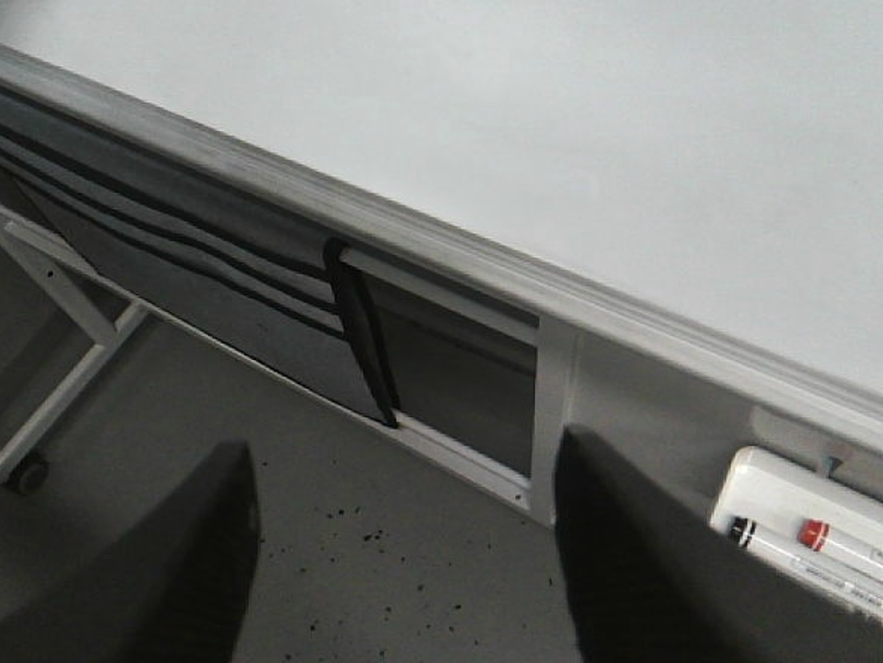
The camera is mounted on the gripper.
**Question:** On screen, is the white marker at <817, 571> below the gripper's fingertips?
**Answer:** yes

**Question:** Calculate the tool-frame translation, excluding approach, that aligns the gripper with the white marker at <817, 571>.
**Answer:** right 19.6 cm and down 17.9 cm

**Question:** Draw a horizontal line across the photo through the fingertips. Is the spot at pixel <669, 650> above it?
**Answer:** no

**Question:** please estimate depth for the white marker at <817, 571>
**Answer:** 35.1 cm

